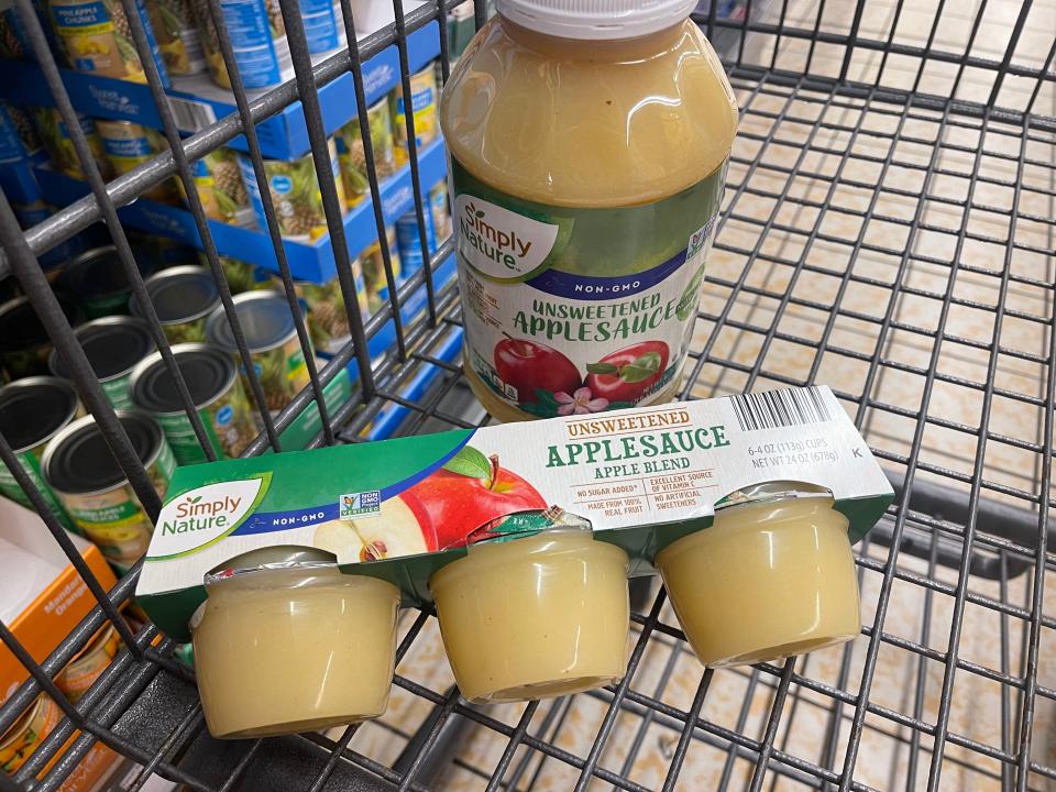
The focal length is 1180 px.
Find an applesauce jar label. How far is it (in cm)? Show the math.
Position in the image: (581, 294)
Endpoints: (464, 311), (702, 276)
Apparent span = sqrt((702 - 464)^2 + (311 - 276)^2) = 241 px
Real span ≈ 10.0 cm
Distance = focal length * real span / apparent span = 1180 * 10.0 / 241 = 49.0 cm
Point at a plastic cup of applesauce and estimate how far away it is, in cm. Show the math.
Position in the image: (292, 644)
Endpoints: (195, 661), (395, 626)
Apparent span = sqrt((395 - 195)^2 + (661 - 626)^2) = 203 px
Real span ≈ 7.4 cm
Distance = focal length * real span / apparent span = 1180 * 7.4 / 203 = 43.0 cm
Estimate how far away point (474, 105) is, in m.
0.47
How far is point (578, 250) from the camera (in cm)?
46.5
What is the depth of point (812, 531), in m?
0.45
